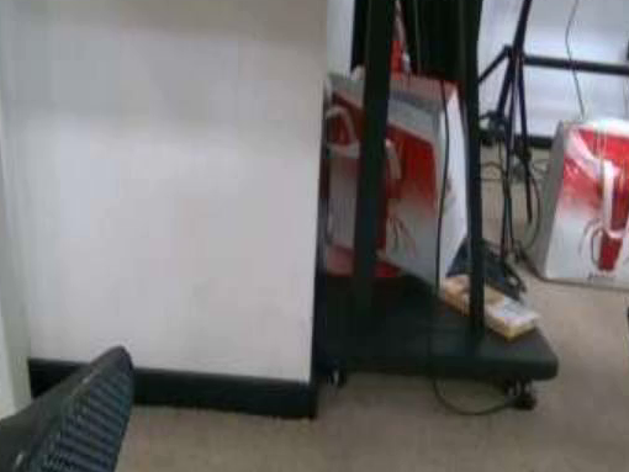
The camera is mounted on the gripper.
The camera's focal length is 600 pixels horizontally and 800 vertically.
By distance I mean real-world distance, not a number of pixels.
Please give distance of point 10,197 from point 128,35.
25.1 cm
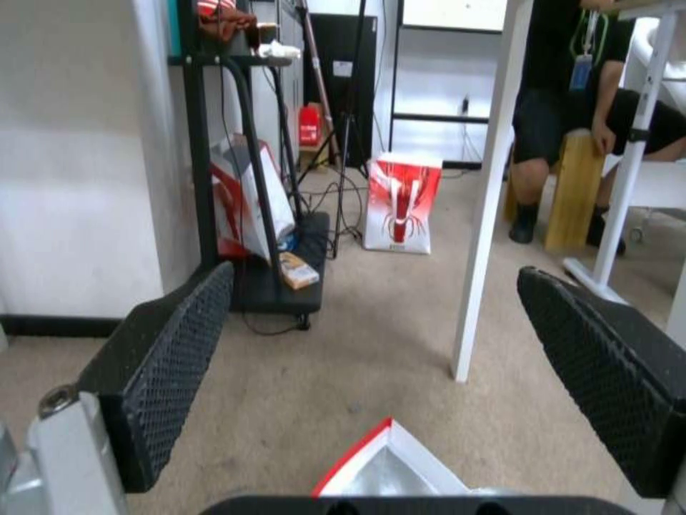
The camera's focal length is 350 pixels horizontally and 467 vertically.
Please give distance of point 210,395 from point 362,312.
50.8 cm
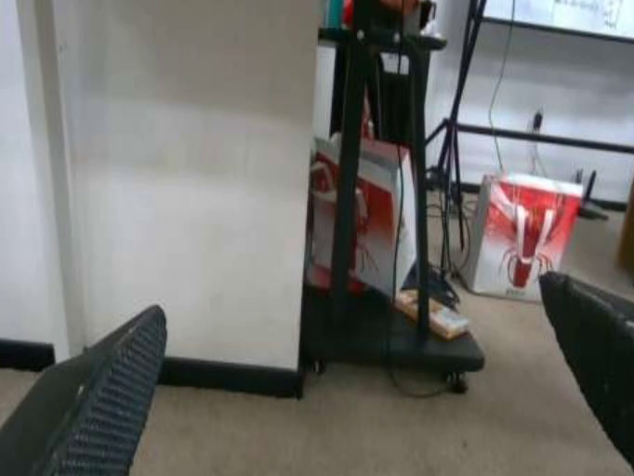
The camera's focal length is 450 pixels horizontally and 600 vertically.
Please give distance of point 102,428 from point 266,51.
75.9 cm
